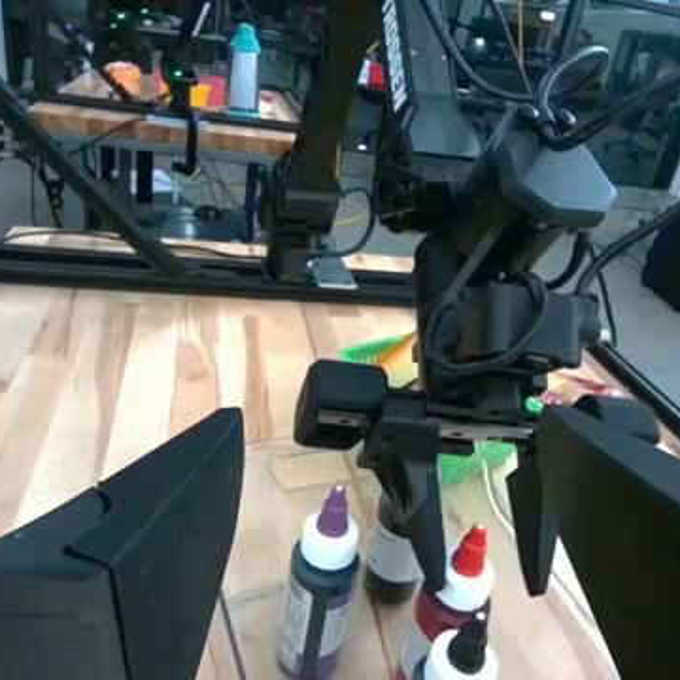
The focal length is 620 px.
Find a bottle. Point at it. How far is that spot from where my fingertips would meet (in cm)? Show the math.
Where the fingertips would meet: pixel (407, 439), depth ≈ 10.9 cm
Bottle: pixel (320, 588), depth ≈ 29.5 cm
Forward = object depth − fingertip depth = 29.5 − 10.9 = 18.6 cm
Right of the fingertips ≈ -2.4 cm
Down from the fingertips ≈ 10.4 cm
Straight-line distance = √(forward² + right² + down²) = √(18.6² + (-2.4)² + 10.4²) = 21.4 cm
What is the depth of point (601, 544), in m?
0.086
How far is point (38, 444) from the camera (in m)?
0.463
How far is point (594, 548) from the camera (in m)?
0.087
